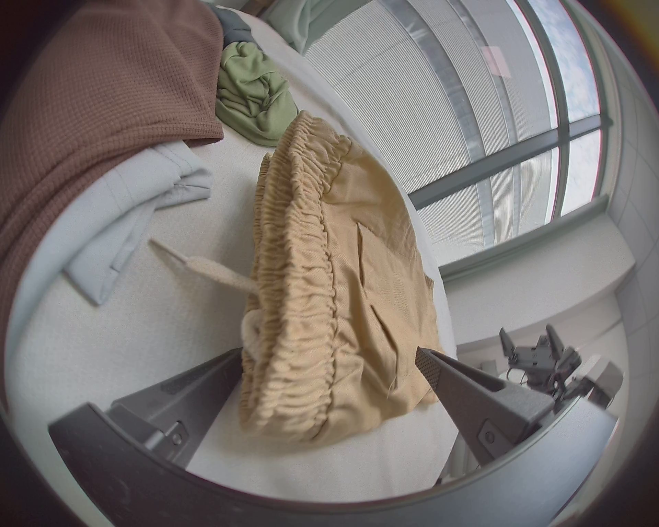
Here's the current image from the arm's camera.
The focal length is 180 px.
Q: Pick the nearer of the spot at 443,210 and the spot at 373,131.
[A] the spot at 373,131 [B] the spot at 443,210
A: [A]
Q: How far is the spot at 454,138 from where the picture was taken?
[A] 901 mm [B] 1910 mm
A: [A]
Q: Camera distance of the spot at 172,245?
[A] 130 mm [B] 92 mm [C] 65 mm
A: [C]
